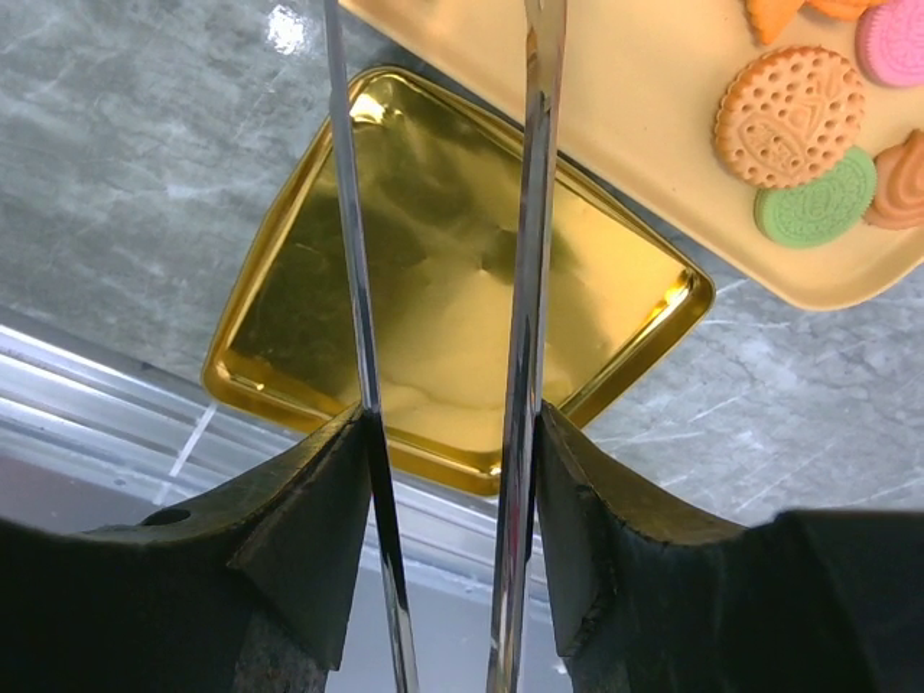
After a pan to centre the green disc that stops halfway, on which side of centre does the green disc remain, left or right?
right

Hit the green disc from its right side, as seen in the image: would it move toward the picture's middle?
yes

